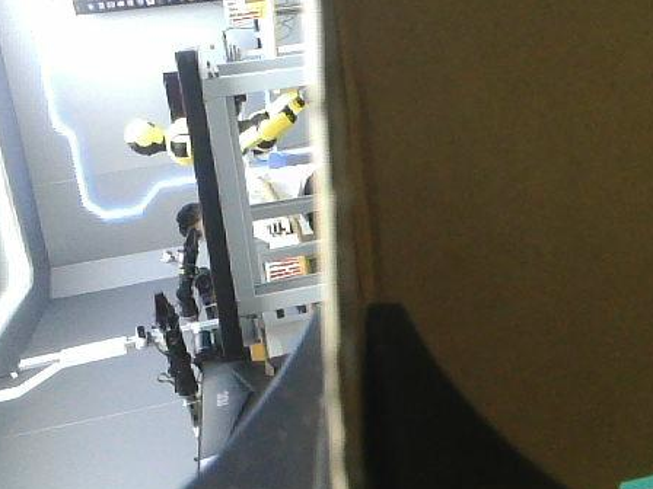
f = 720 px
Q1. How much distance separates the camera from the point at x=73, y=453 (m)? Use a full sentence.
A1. The distance from the camera to the point at x=73, y=453 is 3.63 m.

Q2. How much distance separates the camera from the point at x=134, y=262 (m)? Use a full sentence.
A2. The distance from the camera to the point at x=134, y=262 is 4.80 m.

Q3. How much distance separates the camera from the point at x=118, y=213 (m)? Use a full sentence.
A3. The distance from the camera to the point at x=118, y=213 is 4.68 m.

